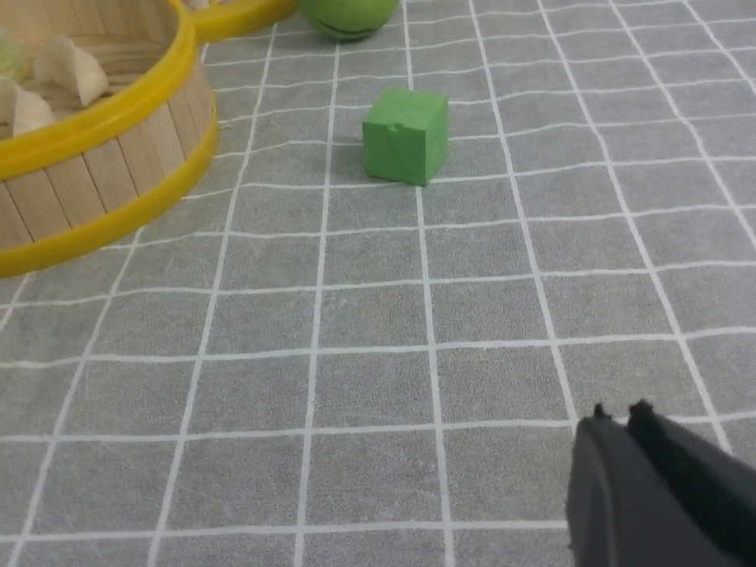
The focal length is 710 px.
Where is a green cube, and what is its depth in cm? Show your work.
Position in the image: (407, 135)
Edge pixels: (398, 181), (411, 91)
Apparent span = sqrt((411 - 398)^2 + (181 - 91)^2) = 91 px
Actual span ≈ 4.7 cm
Depth = focal length * actual span / apparent span = 710 * 4.7 / 91 = 36.7 cm
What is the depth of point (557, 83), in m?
0.436
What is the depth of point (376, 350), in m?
0.296
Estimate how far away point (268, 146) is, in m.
0.420
